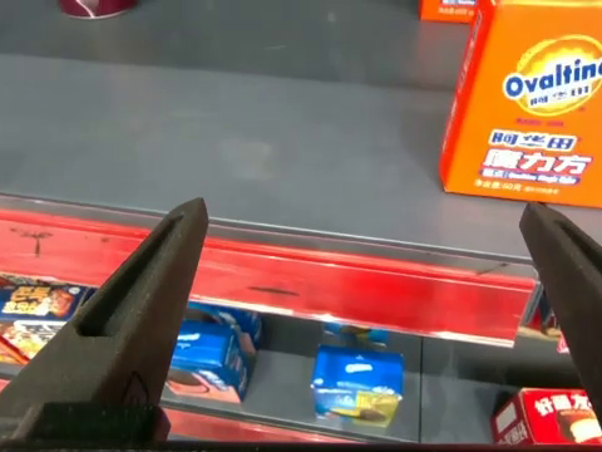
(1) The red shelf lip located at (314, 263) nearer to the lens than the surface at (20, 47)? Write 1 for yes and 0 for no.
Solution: 1
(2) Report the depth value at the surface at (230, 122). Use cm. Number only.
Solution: 26.9
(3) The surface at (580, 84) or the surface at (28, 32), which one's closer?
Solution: surface at (580, 84)
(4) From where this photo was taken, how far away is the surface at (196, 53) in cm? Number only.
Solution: 32.7
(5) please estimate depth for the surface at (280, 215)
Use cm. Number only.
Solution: 21.6
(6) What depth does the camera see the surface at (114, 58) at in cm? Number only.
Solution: 33.1
